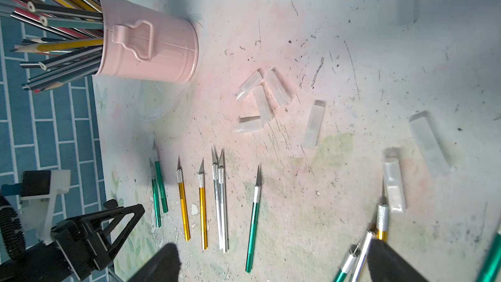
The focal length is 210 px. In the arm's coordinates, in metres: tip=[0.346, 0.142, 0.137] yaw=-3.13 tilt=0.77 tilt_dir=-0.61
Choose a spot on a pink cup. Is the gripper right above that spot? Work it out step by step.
Pink cup: pixel (159, 49)
Where the gripper would land: (356, 182)
Error right in the picture ≈ -0.229 m
Error up in the picture ≈ 0.137 m
Picture right, in the arm's axes = (cos(yaw), sin(yaw)) = (cos(-3.13), sin(-3.13)) = (-1.000, -0.012)
Picture up, in the arm's axes = (-sin(yaw), cos(yaw)) = (0.012, -1.000)
Move = error right × picture right + error up × picture up = -0.229 × (-1.000, -0.012) + 0.137 × (0.012, -1.000) = (0.231, -0.134) m
Goal = tip + move = (0.346, 0.142) + (0.231, -0.134) = (0.577, 0.008) m
Distance to move = √(0.231² + (-0.134)²) = 0.267 m
Lined up (within 0.02 m)? 0.267 ≥ 0.02, so no
